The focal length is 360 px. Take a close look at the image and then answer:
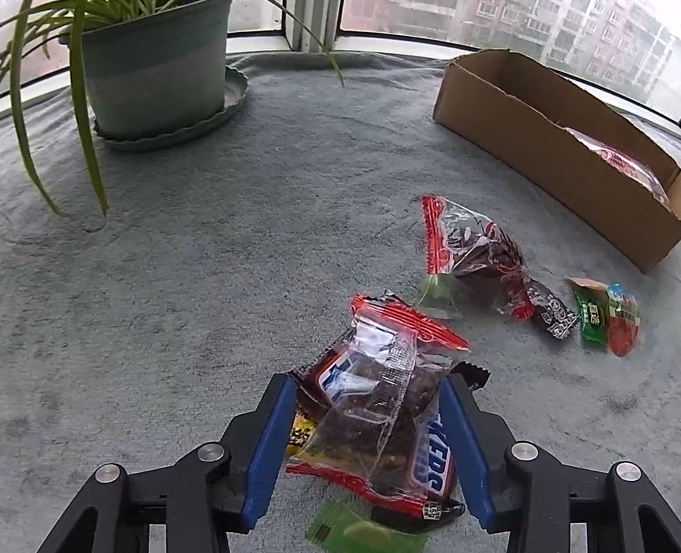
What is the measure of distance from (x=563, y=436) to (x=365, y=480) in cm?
11.4

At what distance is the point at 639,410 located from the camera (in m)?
0.162

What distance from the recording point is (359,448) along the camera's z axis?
12.3cm

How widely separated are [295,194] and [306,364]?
0.120 m

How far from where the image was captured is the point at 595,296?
202 mm

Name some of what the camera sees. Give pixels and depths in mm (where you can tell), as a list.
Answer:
- potted spider plant (156, 56): 194 mm
- orange-green packet (612, 316): 183 mm
- clear red-edged snack bag (375, 399)
- green packet (366, 537): 117 mm
- box (553, 145): 239 mm
- small black packet (555, 313): 190 mm

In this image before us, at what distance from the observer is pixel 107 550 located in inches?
1.68

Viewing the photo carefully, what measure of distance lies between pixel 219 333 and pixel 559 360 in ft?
0.624

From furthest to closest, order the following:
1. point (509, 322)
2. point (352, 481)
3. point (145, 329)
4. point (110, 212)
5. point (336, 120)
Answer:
point (336, 120)
point (110, 212)
point (509, 322)
point (145, 329)
point (352, 481)

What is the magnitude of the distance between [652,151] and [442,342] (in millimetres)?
383

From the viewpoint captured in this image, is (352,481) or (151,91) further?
(151,91)

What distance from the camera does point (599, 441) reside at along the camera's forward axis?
5.95 inches

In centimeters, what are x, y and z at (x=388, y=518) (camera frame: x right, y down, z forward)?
(1.8, 9.9, 12.4)

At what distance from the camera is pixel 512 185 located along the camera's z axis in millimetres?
272

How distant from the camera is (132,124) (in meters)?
0.234

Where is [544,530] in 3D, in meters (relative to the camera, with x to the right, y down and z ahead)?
(0.036, 0.046, 0.046)

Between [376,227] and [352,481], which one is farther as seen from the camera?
[376,227]

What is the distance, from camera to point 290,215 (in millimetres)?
226
